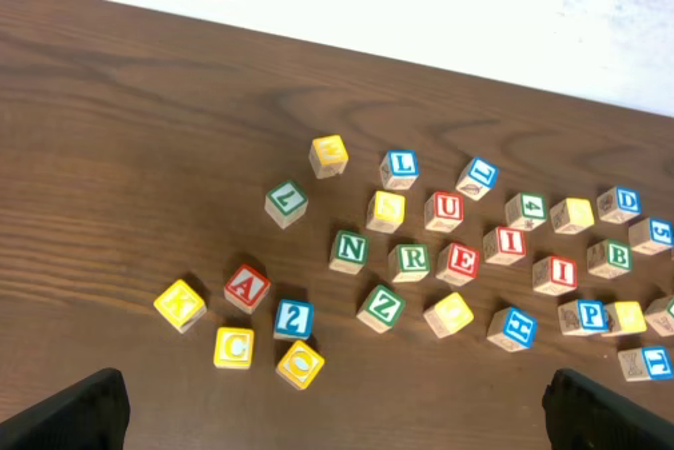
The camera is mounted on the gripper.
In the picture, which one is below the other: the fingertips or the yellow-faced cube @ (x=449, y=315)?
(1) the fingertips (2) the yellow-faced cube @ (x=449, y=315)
1

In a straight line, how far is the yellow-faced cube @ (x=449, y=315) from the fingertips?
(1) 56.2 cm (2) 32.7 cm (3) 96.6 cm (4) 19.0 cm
2

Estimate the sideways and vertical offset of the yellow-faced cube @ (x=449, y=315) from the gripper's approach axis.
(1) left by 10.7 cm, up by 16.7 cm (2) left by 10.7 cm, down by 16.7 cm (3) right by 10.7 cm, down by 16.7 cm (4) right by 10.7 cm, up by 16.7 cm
3

